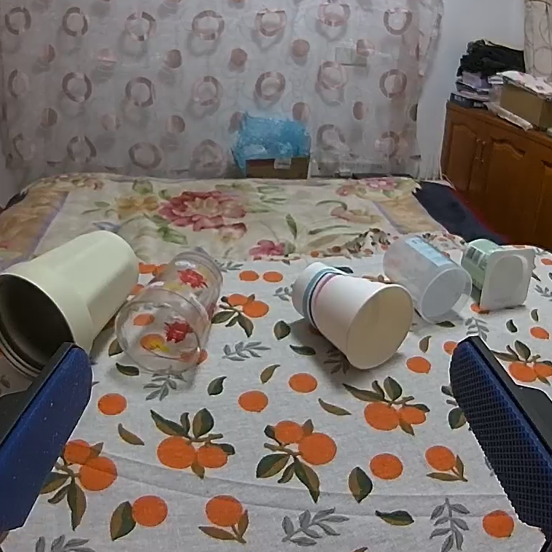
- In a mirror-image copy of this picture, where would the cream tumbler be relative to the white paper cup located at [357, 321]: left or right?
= right
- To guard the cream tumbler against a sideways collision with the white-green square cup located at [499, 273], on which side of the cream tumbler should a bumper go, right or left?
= right
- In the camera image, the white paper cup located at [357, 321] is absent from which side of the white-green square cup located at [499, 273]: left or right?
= right
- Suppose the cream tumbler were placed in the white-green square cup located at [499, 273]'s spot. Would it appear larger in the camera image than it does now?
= no
